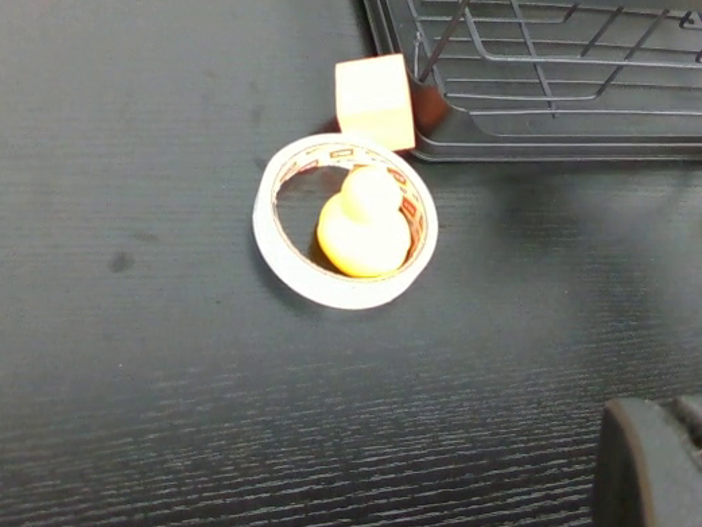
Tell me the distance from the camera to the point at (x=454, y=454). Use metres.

approx. 0.380 meters

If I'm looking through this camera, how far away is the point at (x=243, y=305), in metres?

approx. 0.389 meters

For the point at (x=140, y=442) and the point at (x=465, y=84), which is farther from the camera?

the point at (x=465, y=84)

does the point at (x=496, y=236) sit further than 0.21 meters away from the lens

yes

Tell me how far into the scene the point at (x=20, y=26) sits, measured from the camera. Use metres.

approx. 0.436 meters

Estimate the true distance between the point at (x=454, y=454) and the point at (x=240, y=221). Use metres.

approx. 0.155 meters

